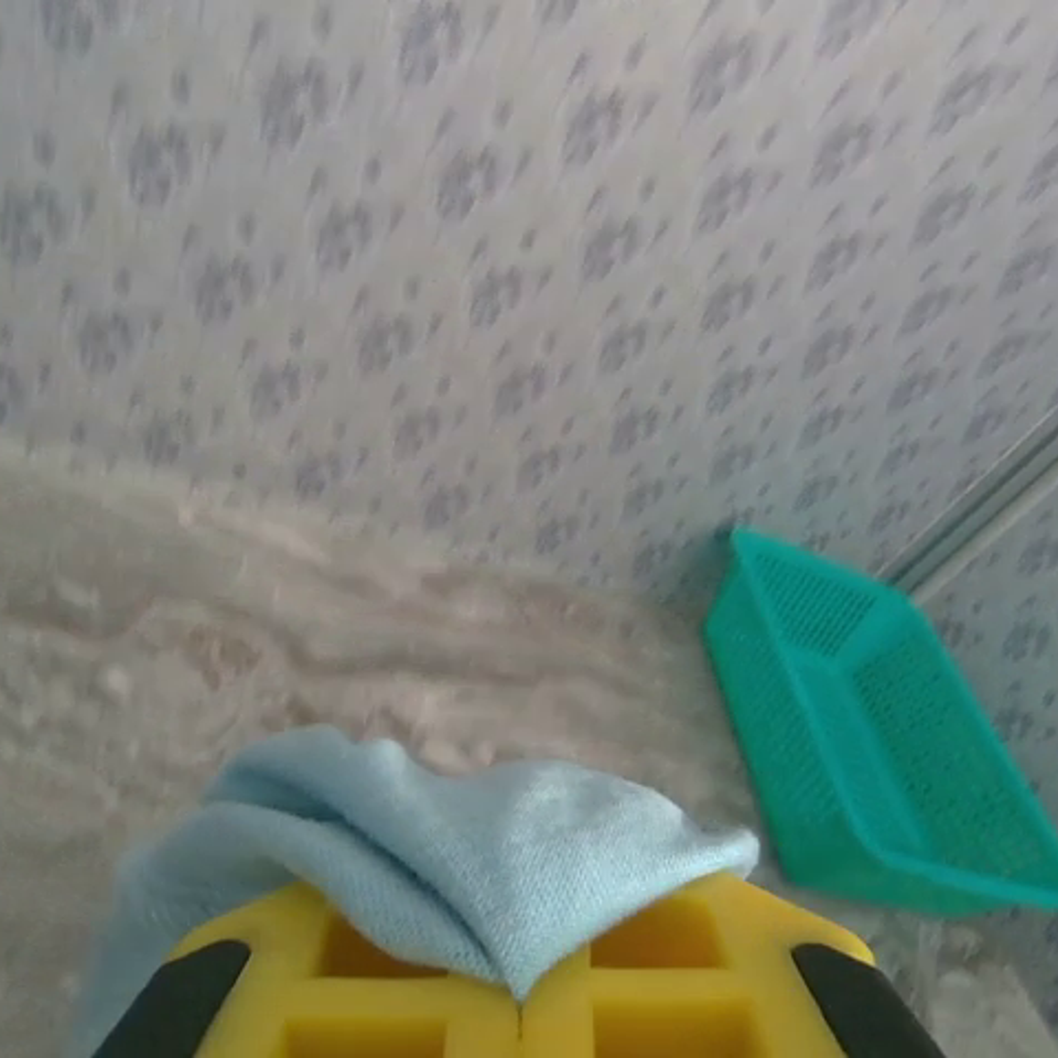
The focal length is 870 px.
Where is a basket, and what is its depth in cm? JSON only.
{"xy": [895, 799], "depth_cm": 82.5}
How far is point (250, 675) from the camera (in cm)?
56.2
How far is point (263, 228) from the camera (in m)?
0.543
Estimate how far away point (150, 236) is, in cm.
53.1
